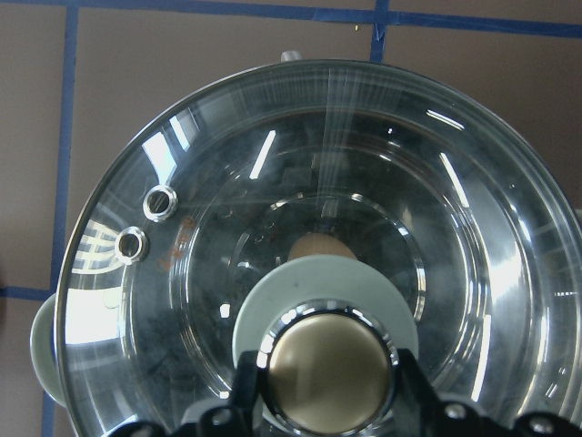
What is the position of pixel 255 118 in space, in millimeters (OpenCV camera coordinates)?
(-22, -50, 219)

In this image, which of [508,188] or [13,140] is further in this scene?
[13,140]

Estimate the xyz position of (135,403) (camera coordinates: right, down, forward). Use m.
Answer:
(-0.080, 0.093, 0.208)

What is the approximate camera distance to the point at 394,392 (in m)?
0.137

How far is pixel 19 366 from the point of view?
1.128 ft

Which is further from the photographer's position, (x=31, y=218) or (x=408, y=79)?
(x=31, y=218)

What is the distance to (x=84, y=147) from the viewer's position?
13.12 inches

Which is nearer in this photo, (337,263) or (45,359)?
(337,263)

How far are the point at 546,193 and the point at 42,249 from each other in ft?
1.159

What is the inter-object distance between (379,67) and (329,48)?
14.2 centimetres

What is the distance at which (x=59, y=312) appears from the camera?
190 millimetres

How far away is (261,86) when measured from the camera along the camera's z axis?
0.201 m

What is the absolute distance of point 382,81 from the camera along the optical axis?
0.641 ft

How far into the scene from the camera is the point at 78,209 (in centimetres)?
33.5

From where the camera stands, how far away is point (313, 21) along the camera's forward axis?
319mm

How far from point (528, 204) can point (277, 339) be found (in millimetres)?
134

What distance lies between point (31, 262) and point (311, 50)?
280 millimetres

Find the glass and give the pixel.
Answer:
(364, 168)
